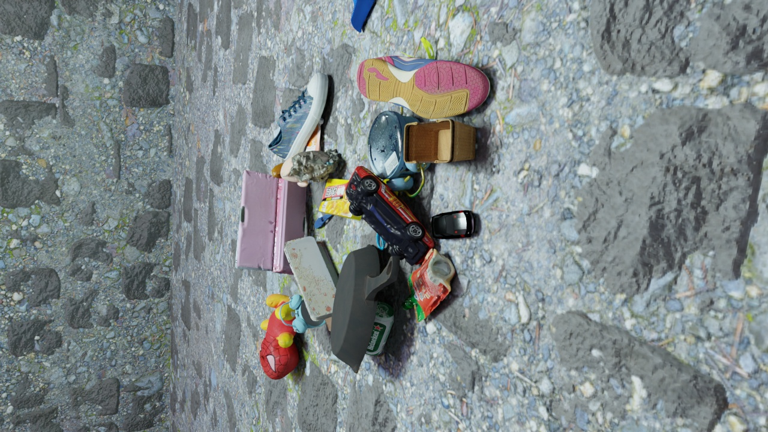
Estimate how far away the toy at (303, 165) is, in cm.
120.5
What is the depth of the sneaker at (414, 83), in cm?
86.3
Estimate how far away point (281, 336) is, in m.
1.35
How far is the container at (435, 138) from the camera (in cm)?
83.7
